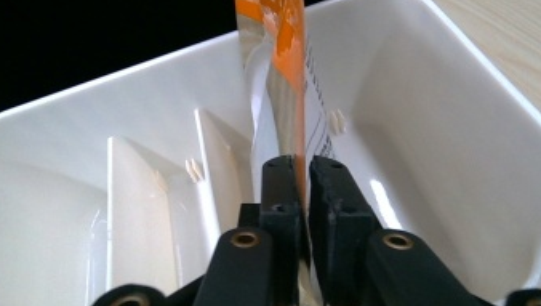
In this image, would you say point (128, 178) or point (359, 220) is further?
point (128, 178)

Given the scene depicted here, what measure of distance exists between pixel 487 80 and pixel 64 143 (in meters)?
0.21

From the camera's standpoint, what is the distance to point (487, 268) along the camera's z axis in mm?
165

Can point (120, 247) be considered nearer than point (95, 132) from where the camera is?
Yes

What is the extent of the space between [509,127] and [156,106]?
0.17m

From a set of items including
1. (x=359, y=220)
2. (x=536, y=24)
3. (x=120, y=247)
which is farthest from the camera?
(x=536, y=24)

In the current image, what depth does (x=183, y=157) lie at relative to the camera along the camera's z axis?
0.23m

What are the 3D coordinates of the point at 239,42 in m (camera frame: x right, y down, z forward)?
(-0.016, -0.056, 0.177)

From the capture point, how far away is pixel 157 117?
0.20 meters

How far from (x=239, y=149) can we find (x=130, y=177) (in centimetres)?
7.2

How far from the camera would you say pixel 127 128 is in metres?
0.20

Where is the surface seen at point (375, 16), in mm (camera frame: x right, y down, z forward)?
(52, -67, 173)

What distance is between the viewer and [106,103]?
18.2 centimetres

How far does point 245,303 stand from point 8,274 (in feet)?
0.56

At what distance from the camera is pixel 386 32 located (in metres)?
0.18

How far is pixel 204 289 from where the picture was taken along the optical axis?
0.06 m

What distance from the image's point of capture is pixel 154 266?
0.613ft
